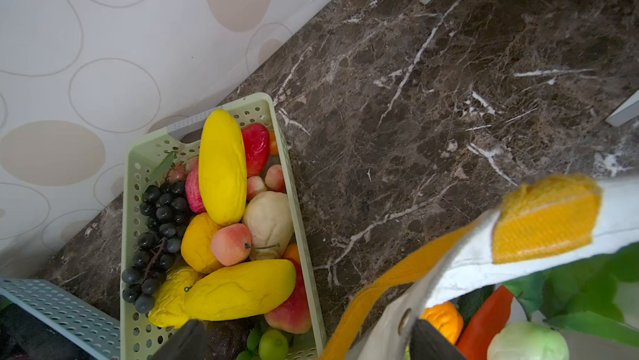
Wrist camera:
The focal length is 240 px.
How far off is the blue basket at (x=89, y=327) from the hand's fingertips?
The blue basket is 355 mm away.
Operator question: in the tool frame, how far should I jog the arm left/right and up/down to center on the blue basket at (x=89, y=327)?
You'd move 268 mm left and 184 mm down.
